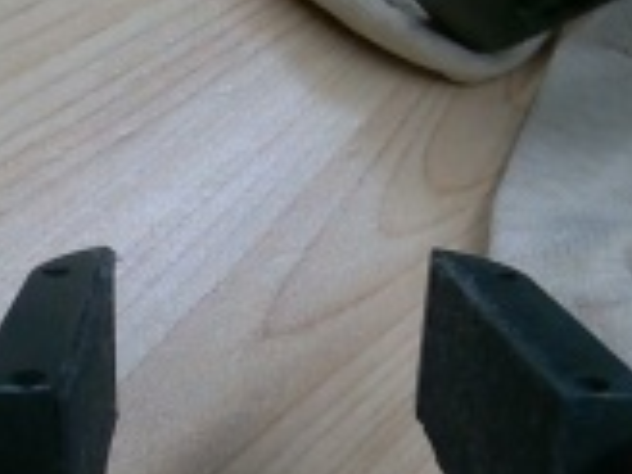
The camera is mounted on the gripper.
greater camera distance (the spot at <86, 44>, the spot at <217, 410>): The spot at <86, 44>
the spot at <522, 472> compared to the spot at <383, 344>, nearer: The spot at <522, 472>
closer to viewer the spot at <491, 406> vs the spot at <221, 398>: The spot at <491, 406>
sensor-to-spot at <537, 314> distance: 88 mm
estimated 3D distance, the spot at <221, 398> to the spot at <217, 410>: 2 mm
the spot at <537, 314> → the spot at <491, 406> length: 10 mm
